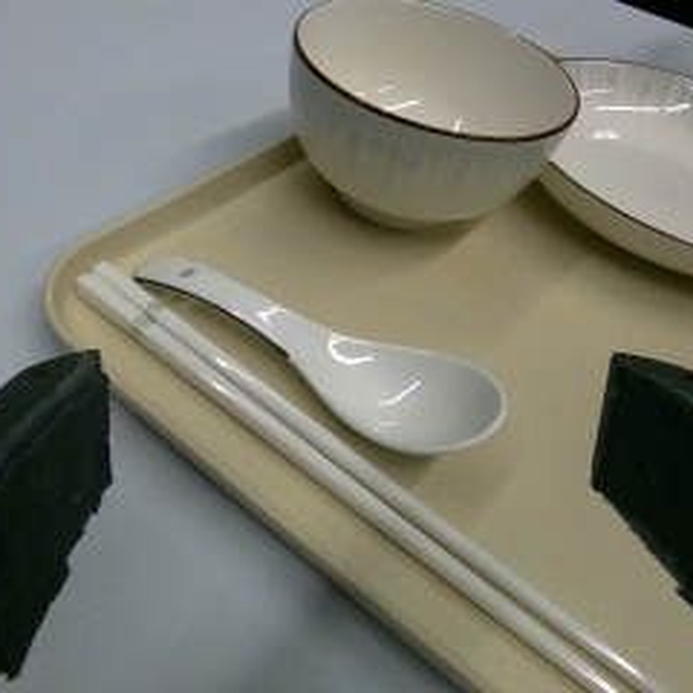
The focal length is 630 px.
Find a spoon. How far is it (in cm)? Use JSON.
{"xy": [411, 397], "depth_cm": 20.3}
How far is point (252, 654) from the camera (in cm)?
15.7
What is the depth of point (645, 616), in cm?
17.5
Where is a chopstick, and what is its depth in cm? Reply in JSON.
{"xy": [350, 477], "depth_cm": 18.9}
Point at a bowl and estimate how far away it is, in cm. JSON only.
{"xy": [431, 99], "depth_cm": 29.2}
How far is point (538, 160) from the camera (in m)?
0.236
